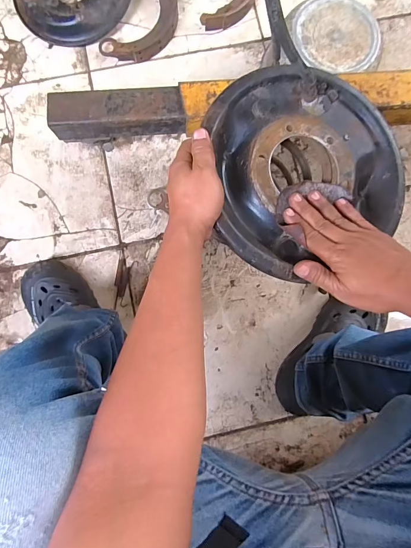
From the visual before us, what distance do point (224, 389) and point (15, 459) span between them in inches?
19.91

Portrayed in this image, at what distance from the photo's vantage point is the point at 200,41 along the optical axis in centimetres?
70.9

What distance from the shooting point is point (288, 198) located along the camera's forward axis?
400 millimetres

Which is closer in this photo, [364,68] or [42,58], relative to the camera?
[364,68]

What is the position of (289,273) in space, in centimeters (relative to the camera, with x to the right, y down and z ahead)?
(9.5, -0.2, 38.8)

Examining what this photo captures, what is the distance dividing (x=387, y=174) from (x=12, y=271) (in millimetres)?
696

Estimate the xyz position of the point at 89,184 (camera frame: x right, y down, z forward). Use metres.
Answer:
(-0.248, -0.193, 0.692)

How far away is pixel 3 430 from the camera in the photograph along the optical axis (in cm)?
23.2

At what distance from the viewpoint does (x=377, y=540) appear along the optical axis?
13.01 inches

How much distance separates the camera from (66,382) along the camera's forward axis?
310mm

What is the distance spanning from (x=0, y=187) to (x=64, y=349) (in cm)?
45.4

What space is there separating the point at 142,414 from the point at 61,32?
2.623 feet

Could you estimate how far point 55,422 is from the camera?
25.5 centimetres

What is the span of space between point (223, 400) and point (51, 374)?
0.45m

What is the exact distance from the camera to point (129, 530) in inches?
8.55

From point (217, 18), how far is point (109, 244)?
54.8cm

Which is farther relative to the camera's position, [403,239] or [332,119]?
[403,239]

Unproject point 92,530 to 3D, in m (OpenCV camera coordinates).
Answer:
(-0.067, 0.150, 0.214)

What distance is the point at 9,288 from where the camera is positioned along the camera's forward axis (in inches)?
26.95

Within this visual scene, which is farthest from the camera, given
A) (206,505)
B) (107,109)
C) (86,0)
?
(86,0)

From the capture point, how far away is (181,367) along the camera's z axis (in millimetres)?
282

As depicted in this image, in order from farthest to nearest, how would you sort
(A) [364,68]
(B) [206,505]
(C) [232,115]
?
(A) [364,68], (C) [232,115], (B) [206,505]

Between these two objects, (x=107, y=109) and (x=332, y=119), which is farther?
(x=107, y=109)
